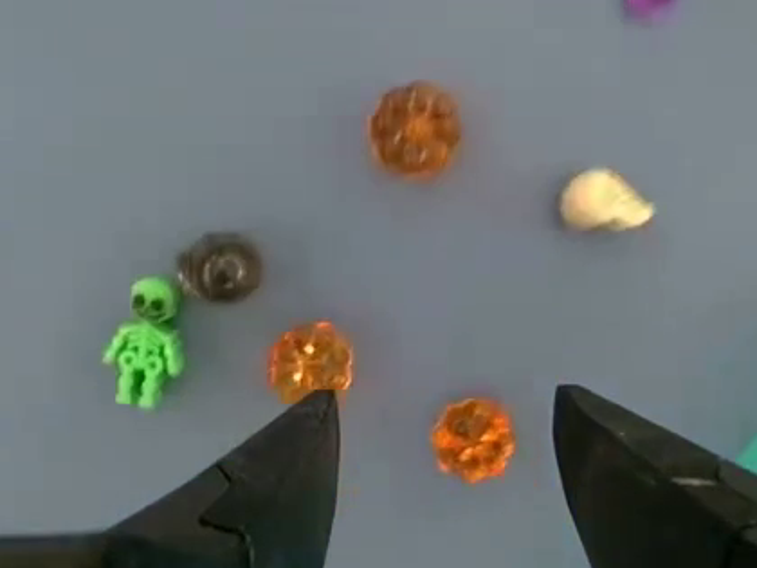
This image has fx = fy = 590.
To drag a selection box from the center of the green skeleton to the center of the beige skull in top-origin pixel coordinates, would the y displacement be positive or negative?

negative

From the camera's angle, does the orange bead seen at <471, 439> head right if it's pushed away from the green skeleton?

yes

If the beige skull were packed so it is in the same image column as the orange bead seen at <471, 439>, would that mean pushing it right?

no

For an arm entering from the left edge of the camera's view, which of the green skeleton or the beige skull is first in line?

the green skeleton

